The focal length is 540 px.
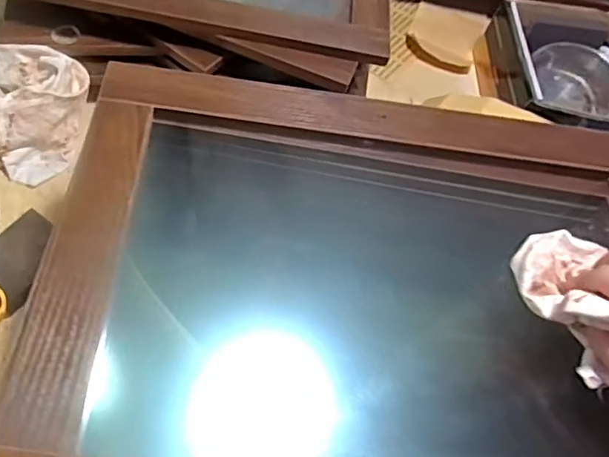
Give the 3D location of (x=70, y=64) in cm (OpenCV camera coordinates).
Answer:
(-28.9, -20.3, 61.5)

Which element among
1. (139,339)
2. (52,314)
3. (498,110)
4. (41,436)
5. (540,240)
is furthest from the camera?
(498,110)

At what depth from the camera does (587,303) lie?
14.61 inches

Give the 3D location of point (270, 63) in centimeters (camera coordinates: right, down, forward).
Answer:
(-4.3, -19.5, 62.9)

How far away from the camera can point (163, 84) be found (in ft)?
1.42

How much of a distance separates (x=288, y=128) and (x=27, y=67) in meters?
0.38

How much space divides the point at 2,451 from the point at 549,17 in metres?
0.89

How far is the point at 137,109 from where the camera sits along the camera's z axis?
15.91 inches

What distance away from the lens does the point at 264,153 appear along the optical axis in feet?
1.53

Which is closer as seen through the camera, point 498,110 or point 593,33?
point 498,110

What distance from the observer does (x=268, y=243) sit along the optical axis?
58.4cm

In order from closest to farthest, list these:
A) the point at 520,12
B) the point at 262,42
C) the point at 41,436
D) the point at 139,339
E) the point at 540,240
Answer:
the point at 41,436, the point at 540,240, the point at 139,339, the point at 262,42, the point at 520,12

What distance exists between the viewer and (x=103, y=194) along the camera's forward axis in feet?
1.19

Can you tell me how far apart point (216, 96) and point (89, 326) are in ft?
0.72

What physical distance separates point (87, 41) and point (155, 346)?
38.0cm

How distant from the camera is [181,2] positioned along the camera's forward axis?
607mm

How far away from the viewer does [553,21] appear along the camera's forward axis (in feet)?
2.80

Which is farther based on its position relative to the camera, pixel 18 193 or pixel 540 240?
pixel 18 193

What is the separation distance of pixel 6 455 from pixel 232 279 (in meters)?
0.34

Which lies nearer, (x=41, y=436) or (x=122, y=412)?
(x=41, y=436)

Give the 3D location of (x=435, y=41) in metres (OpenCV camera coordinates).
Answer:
(0.202, -0.305, 0.911)

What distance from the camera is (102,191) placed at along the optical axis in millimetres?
363

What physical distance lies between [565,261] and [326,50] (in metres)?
0.35
